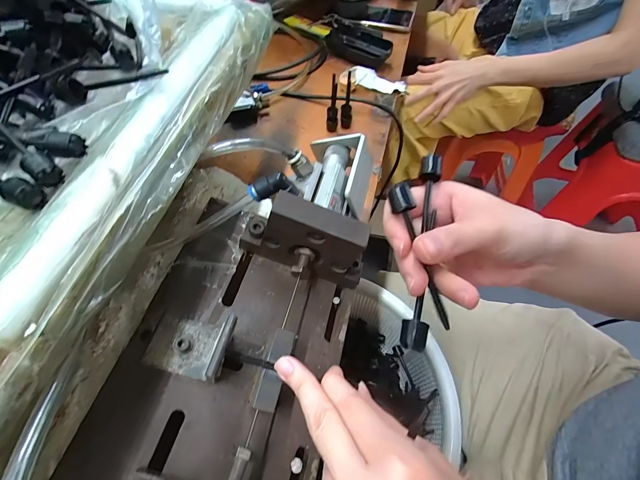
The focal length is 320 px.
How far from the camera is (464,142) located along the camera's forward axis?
2.698ft

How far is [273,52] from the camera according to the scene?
559 mm

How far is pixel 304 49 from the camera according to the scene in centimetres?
55.2

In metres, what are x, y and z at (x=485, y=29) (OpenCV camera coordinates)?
(0.403, -0.513, 0.774)

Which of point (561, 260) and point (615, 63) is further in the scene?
point (615, 63)

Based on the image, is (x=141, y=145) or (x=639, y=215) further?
(x=639, y=215)

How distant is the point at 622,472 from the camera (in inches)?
9.39

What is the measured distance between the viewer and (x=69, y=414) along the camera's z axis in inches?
7.85

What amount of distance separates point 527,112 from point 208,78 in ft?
2.509

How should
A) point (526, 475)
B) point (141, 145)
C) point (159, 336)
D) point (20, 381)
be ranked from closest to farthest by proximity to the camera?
1. point (20, 381)
2. point (141, 145)
3. point (159, 336)
4. point (526, 475)

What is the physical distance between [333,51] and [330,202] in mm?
422

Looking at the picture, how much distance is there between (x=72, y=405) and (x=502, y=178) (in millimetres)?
1451

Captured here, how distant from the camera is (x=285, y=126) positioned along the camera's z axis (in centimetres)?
43.6

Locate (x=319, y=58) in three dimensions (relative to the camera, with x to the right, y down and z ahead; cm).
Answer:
(-0.2, -29.8, 52.3)

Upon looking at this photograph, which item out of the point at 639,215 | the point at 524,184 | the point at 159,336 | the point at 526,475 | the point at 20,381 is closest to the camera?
the point at 20,381

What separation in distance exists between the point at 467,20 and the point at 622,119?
0.482m

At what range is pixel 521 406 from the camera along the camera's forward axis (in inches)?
14.28

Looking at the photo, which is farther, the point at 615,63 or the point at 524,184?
the point at 524,184

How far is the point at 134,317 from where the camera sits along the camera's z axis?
0.774ft

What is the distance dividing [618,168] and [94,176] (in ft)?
3.503

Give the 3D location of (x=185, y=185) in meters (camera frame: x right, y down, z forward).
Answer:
(-0.126, -0.051, 0.300)

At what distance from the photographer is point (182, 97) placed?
217mm

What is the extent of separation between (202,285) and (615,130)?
1.032 m
